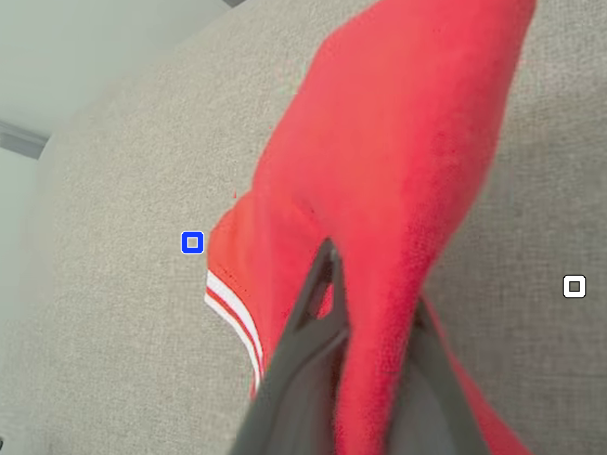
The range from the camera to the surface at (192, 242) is 13 inches.
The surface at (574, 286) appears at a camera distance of 7 inches.
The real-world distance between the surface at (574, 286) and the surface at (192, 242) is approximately 9 inches.
